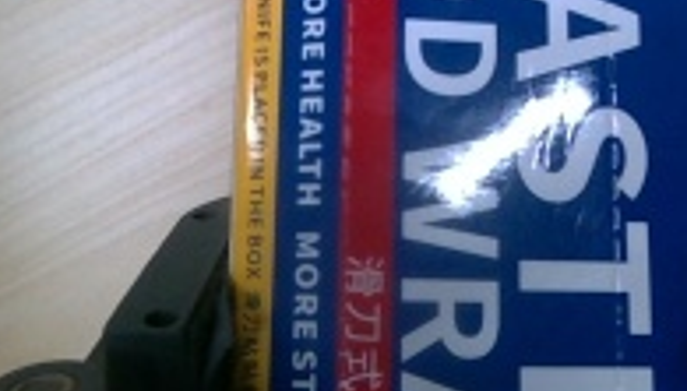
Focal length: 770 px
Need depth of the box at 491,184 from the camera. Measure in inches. 3.3 in
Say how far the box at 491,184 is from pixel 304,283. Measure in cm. 2.3 cm
